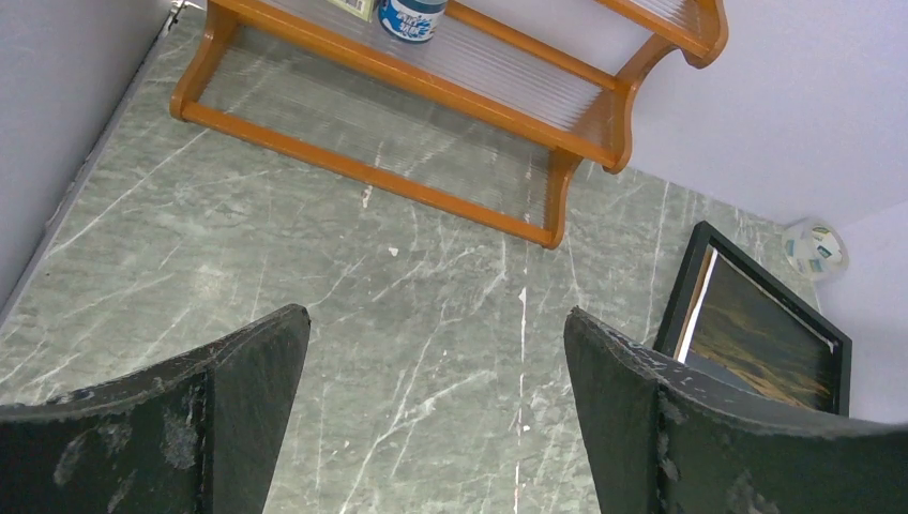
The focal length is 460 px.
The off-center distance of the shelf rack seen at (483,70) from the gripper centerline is 1.4 in right.
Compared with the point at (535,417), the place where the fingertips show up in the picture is higher.
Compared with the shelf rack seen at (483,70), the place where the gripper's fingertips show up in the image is lower.
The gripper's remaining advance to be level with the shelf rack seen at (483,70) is 16.3 in.
